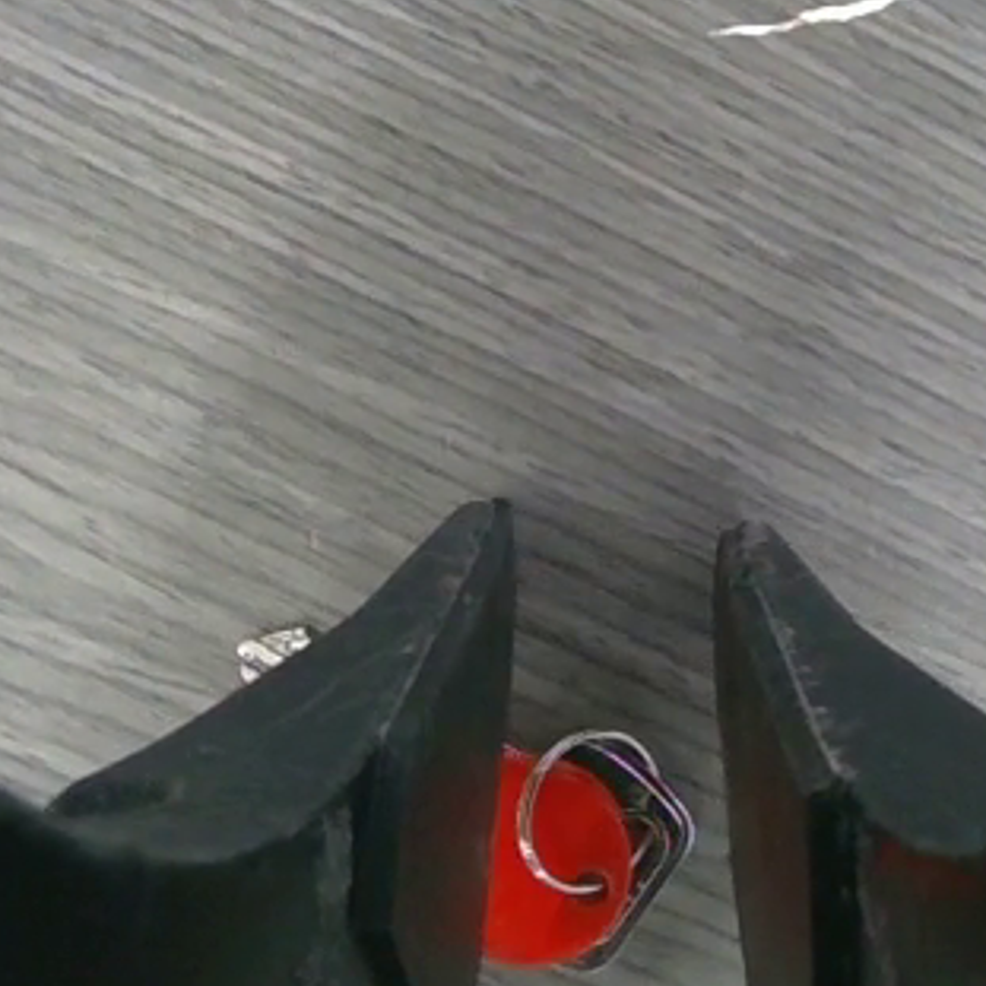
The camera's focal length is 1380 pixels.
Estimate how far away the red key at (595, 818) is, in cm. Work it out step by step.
Actual size ≈ 2.5 cm
Opposite edges: (580, 973), (605, 730)
Size in pixels = √((605 − 580)² + (973 − 730)²) = 244 px
Depth = focal length × actual size ÷ size in pixels = 1380 × 2.5 ÷ 244 = 14.1 cm
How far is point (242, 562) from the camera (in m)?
0.15
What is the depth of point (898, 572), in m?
0.15
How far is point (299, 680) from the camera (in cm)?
9.7
